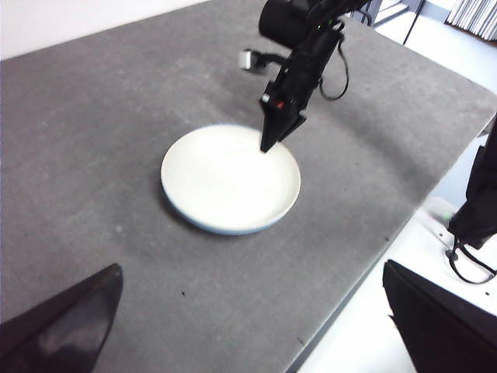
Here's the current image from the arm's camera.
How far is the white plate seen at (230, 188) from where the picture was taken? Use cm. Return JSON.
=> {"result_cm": 56.8}
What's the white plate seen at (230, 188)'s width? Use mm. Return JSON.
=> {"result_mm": 217}
